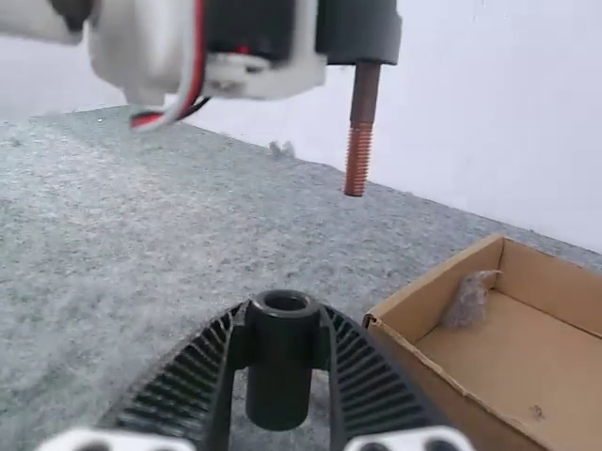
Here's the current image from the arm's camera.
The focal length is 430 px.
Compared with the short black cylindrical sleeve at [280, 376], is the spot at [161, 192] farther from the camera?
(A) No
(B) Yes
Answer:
B
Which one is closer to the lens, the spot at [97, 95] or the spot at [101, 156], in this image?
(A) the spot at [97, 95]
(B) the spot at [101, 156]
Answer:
B
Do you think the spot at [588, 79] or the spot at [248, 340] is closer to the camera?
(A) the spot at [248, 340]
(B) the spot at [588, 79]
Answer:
A
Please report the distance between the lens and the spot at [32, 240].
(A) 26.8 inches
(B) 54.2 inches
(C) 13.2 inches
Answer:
C
